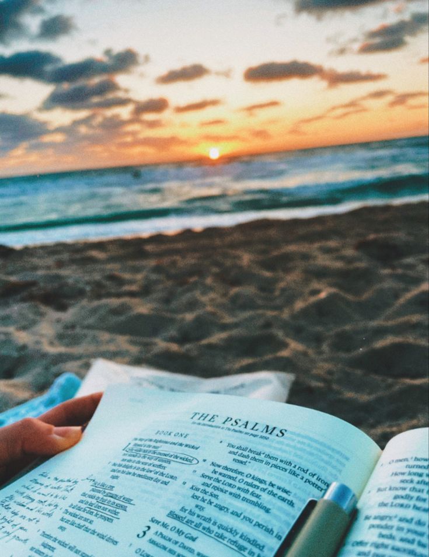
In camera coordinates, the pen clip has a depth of 26.0 centimetres.
